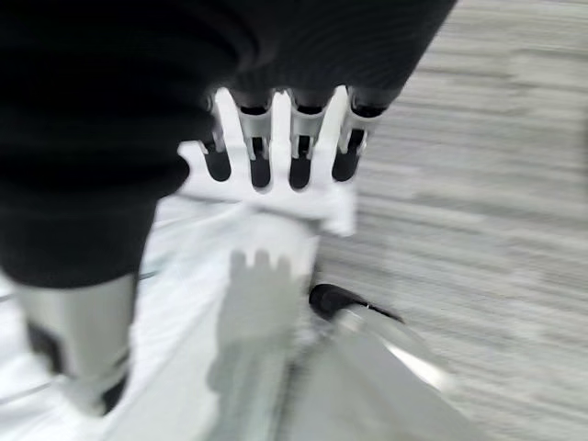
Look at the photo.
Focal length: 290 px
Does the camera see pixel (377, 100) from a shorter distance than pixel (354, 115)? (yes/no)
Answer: yes
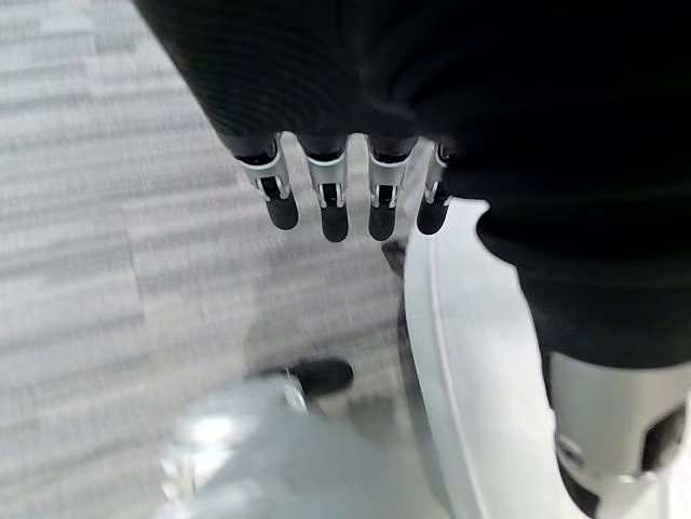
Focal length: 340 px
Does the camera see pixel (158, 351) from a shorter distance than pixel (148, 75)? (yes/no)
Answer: yes
